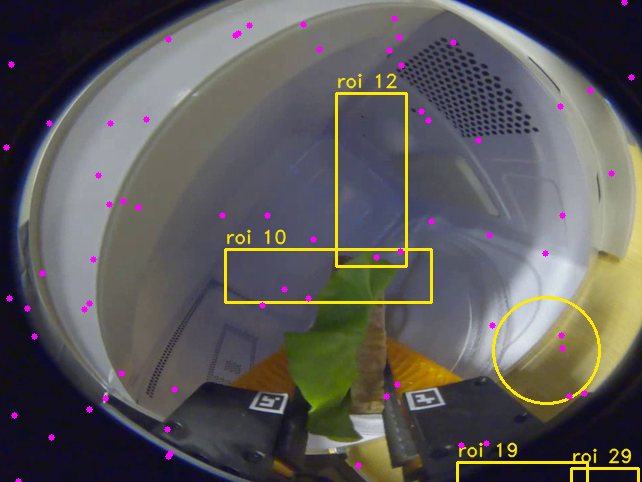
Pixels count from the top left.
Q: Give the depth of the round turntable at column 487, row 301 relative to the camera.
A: The depth is 11.1 cm.
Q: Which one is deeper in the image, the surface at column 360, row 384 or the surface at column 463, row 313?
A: Farther: the surface at column 463, row 313
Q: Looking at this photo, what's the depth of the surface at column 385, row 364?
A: 8.8 cm from the camera.
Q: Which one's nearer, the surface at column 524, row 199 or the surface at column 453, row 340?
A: The nearer one is the surface at column 524, row 199.
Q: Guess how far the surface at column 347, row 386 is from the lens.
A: The depth is 7.6 cm.
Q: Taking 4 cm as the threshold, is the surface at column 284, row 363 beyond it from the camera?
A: yes
